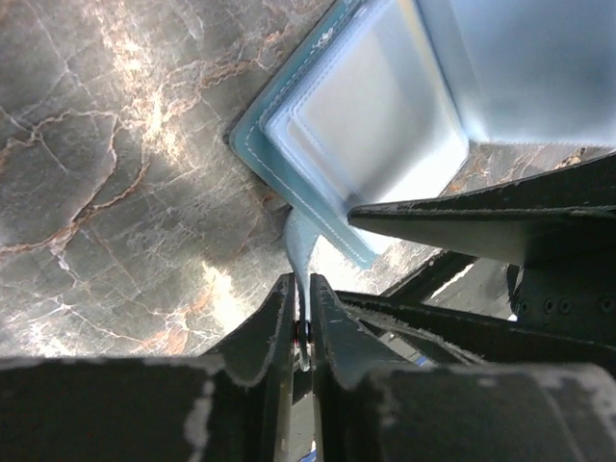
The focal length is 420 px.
The camera is separated from point (613, 104) by 5.6 inches.
Looking at point (93, 143) and point (379, 99), the one further back is point (379, 99).
Between point (57, 241) and point (548, 278), the object deeper in the scene is point (548, 278).
A straight line from point (57, 158) to point (379, 99) would be 4.1 inches long.
The range from the camera to point (57, 158) is 4.1 inches.
Along the camera's viewing axis, point (593, 214) is 4.5 inches out.
As the crow flies, point (93, 143) to point (613, 104) is 6.5 inches.
